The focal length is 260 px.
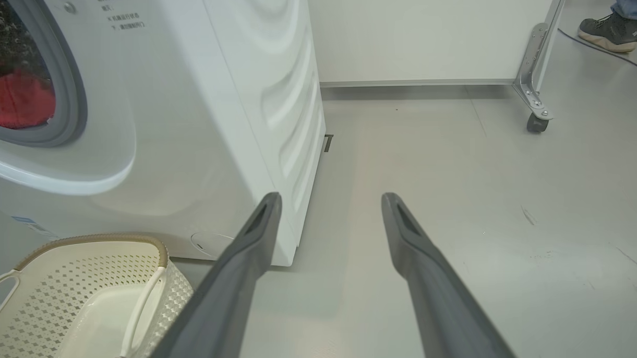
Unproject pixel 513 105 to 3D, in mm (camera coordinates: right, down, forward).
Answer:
(621, -237, 811)

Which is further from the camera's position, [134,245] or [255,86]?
[134,245]

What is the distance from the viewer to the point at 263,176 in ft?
1.170

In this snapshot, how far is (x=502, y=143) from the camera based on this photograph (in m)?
0.693

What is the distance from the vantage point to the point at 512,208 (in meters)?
0.540

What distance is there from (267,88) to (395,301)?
408 mm

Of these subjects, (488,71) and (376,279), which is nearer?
(376,279)

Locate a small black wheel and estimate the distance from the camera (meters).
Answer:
(535,124), 0.685 meters

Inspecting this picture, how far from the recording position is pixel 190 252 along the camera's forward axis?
483 mm

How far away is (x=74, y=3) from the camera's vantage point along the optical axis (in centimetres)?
20.8

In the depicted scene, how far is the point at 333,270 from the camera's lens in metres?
0.491

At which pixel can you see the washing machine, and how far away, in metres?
(238, 94), 0.291 metres

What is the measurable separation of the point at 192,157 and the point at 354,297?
35.4cm

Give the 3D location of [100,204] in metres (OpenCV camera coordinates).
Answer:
(-0.347, 0.039, 0.392)

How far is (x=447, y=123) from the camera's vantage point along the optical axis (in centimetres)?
78.7

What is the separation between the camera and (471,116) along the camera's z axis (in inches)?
31.26

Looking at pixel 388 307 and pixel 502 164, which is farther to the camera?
pixel 502 164

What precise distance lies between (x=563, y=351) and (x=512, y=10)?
781 mm

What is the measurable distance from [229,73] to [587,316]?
630mm
